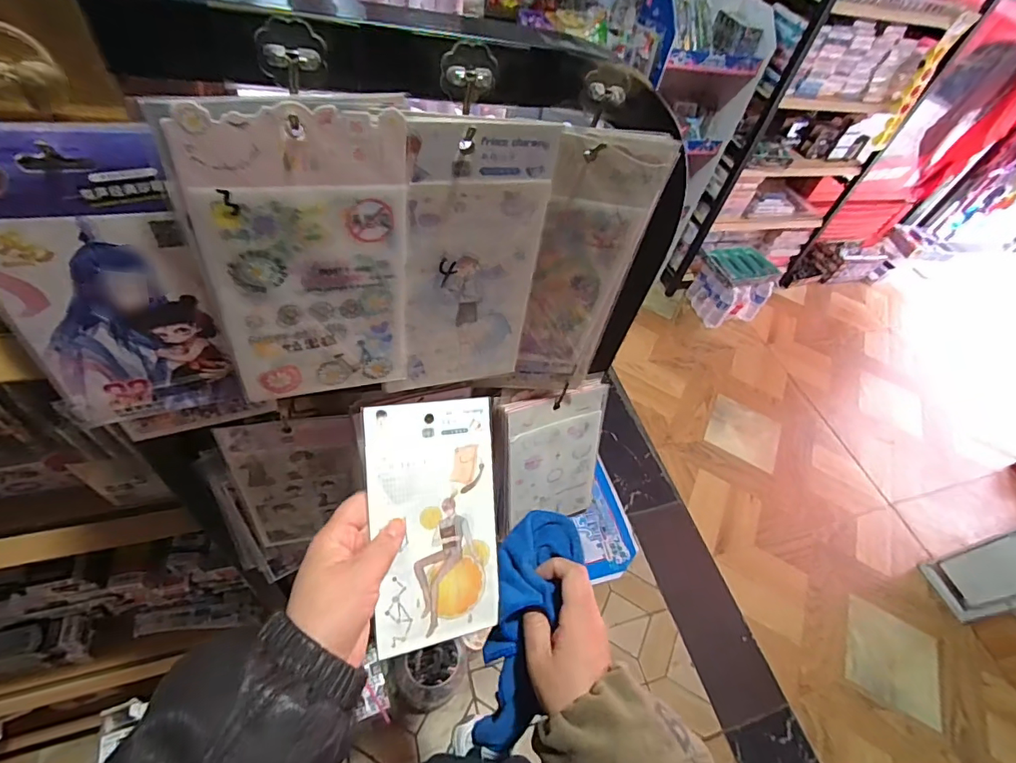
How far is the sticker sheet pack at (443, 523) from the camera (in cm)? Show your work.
Edges: (425, 402), (440, 643)
Physical size: about 18.8 cm
Size in the image = sqrt((440 - 425)^2 + (643 - 402)^2) = 241 px
Focal length: about 480 px
Distance = focal length * physical size / size in the image = 480 * 18.8 / 241 = 37.4 cm
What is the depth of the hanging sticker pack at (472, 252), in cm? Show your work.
Edges: (482, 118), (461, 381)
Physical size: about 16.7 cm
Size in the image = sqrt((482 - 461)^2 + (381 - 118)^2) = 264 px
Distance = focal length * physical size / size in the image = 480 * 16.7 / 264 = 30.4 cm
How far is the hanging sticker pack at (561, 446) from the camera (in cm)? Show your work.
Edges: (600, 379), (502, 533)
Physical size: about 18.6 cm
Size in the image = sqrt((600 - 502)^2 + (533 - 379)^2) = 183 px
Distance = focal length * physical size / size in the image = 480 * 18.6 / 183 = 48.8 cm
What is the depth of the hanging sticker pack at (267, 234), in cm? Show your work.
Edges: (280, 100), (280, 398)
Physical size: about 16.5 cm
Size in the image = 398 - 100 = 298 px
Distance = focal length * physical size / size in the image = 480 * 16.5 / 298 = 26.6 cm
